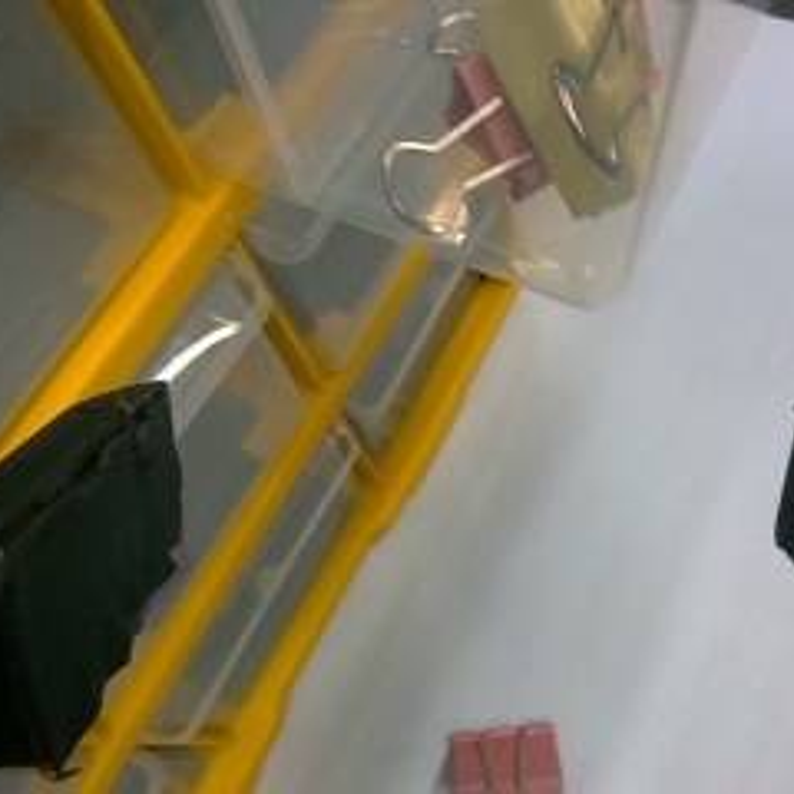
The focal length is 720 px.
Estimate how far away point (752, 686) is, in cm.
29.0
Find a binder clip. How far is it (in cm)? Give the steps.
Position in the image: (504, 755)
Edge pixels: (451, 759), (557, 759)
Size in pixels = 557 − 451 = 106 px
Physical size ≈ 4.1 cm
Depth = focal length × physical size / size in pixels = 720 × 4.1 / 106 = 27.8 cm
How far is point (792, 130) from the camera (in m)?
0.406
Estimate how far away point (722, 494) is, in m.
0.325
